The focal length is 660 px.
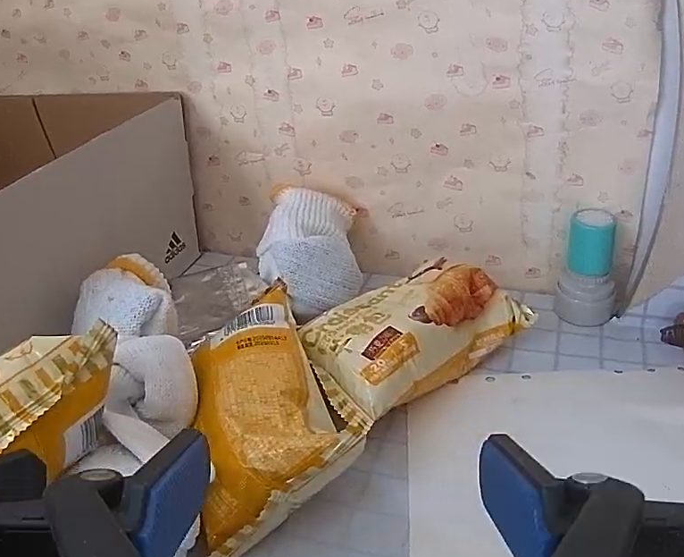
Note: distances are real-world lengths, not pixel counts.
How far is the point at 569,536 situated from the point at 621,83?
0.30m

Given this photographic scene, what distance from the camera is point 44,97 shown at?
0.44m

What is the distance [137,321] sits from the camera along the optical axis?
29.3cm

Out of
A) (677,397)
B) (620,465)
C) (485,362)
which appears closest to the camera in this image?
(620,465)

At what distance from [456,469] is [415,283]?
0.323ft

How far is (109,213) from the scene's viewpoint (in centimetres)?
36.2

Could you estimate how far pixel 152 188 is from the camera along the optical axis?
1.302 ft

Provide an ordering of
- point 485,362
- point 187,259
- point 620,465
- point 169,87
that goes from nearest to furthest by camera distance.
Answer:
1. point 620,465
2. point 485,362
3. point 169,87
4. point 187,259

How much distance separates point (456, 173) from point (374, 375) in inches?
5.90

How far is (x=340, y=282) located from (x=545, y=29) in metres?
0.18

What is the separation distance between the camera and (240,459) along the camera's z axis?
23.6 centimetres

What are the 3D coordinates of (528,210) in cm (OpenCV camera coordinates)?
(10.8, -4.0, 37.8)

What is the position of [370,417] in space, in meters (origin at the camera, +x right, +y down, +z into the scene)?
(0.012, 0.058, 0.276)

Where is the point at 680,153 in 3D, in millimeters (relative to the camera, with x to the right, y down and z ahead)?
(173, -64, 307)

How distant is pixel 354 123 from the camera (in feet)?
1.25

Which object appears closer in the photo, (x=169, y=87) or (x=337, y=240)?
(x=337, y=240)

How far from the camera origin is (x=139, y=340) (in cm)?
27.3

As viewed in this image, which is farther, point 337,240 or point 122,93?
point 122,93

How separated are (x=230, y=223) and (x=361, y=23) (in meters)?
0.17

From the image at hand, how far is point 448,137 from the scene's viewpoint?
0.37 metres

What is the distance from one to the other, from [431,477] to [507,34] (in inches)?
8.81

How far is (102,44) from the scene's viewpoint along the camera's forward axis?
0.41 m

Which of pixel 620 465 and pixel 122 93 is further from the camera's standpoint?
pixel 122 93
